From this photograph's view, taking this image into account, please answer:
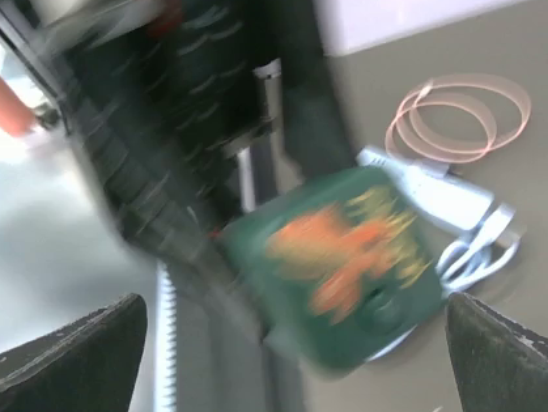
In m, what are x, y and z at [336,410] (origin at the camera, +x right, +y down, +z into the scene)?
(0.063, 0.206, 0.502)

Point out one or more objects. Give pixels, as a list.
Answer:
- bundled white cable (478,225)
- coiled pink cable (458,120)

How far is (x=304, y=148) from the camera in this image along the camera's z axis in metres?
0.220

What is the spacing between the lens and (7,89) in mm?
902

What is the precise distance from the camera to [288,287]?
0.152 meters

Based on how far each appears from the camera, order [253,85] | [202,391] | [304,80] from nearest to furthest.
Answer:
[304,80] → [253,85] → [202,391]

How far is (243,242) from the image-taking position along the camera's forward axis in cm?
16.3

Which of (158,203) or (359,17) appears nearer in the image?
(158,203)

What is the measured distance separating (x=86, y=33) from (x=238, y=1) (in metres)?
0.056

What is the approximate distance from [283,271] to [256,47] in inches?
3.98

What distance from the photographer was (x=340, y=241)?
6.24 inches

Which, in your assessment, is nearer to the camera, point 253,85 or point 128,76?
point 128,76

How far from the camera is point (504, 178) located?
0.588m

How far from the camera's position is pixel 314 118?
20.1 cm

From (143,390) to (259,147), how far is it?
36.1 centimetres

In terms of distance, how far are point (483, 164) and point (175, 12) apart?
0.513m

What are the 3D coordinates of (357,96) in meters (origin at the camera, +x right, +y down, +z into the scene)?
(0.120, -0.157, 0.738)

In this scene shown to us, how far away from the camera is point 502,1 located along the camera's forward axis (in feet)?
2.502
